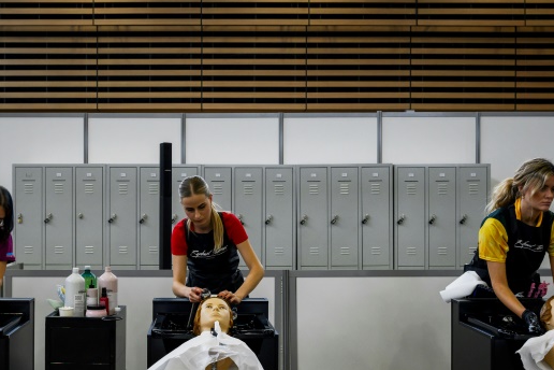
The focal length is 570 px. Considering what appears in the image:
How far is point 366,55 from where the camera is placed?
6.96 meters

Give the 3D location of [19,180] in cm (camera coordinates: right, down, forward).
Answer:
(-245, -5, 529)

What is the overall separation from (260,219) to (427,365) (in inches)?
75.6

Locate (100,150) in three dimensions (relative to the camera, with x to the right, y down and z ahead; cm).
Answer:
(-184, -36, 582)

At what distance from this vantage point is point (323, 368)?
435 cm

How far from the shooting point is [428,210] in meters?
5.48

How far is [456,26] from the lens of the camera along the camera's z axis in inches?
273

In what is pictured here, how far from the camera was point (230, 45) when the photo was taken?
6.88 m

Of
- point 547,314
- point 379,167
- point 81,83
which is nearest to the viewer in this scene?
point 547,314

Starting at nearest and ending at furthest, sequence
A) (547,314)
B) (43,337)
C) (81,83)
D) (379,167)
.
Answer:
(547,314) < (43,337) < (379,167) < (81,83)

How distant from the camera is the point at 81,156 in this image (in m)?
5.78

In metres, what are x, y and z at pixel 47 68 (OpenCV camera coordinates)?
(-2.75, -1.40, 6.67)

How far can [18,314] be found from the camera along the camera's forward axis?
10.0 ft

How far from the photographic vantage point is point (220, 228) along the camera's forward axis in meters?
3.21

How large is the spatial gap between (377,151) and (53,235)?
11.0ft

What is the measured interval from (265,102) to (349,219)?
214cm

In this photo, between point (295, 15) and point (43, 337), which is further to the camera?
point (295, 15)

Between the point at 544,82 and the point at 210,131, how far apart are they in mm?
4140

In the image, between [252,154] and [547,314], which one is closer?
[547,314]

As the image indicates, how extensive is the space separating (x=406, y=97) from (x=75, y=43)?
4.04m

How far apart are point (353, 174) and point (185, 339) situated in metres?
3.06

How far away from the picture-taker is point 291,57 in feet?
22.6

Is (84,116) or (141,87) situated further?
(141,87)
